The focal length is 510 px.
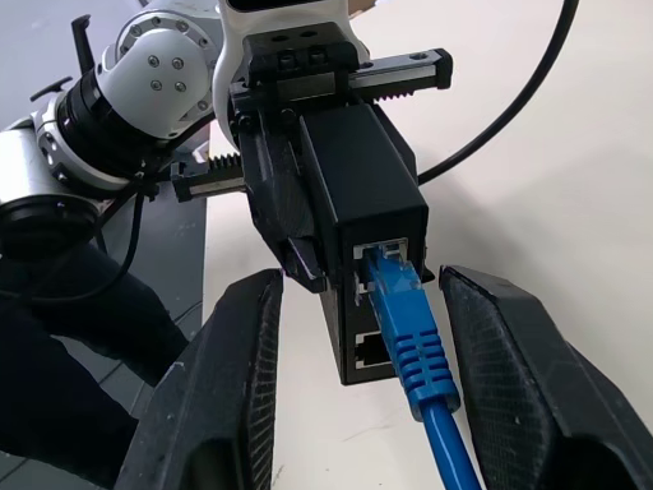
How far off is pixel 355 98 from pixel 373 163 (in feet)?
0.159

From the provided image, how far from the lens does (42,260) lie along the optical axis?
303mm

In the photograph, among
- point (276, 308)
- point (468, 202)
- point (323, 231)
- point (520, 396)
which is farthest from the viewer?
point (468, 202)

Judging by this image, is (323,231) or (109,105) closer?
(323,231)

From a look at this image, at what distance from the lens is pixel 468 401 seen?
0.300 ft

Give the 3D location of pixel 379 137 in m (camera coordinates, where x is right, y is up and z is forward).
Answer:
(0.013, 0.026, 0.124)

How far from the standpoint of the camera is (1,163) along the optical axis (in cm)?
26.9

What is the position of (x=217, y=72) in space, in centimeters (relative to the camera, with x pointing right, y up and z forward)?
(-3.8, 6.0, 17.2)

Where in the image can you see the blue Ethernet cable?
[412, 347]

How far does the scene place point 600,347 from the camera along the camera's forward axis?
209 millimetres

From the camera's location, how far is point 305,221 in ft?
0.410

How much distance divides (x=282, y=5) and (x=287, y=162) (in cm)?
5.5

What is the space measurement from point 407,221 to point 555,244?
175 mm

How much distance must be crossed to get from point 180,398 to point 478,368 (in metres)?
0.048

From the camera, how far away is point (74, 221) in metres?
0.280

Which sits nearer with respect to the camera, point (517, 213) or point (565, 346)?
point (565, 346)

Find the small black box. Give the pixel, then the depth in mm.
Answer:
(362, 194), 110 mm

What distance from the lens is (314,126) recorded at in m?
0.127

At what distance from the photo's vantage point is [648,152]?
26.8cm
